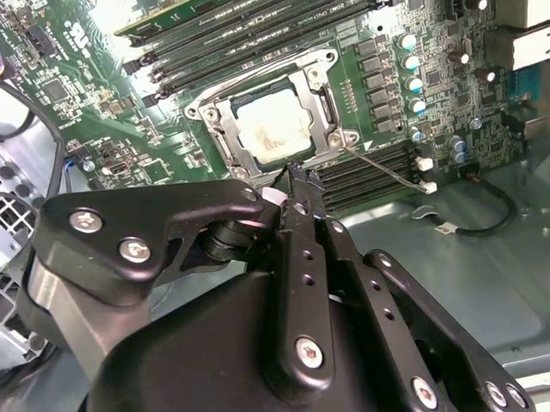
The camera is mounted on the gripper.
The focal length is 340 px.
i need the depth for the spot at pixel [382, 326]
In inches, please.
3.0 inches

i need the depth for the spot at pixel [503, 315]
In inches, please.
6.6 inches

i need the depth for the spot at pixel [526, 38]
In inches, please.
6.9 inches

i need the depth for the spot at pixel [27, 368]
In inches, please.
9.6 inches

i need the depth for the spot at pixel [463, 263]
In inches, please.
7.9 inches

i need the depth for the spot at pixel [149, 256]
In inches, please.
2.7 inches

Would the spot at pixel [58, 65] be more than 15 inches from the camera in this shot? Reply YES or NO.
NO

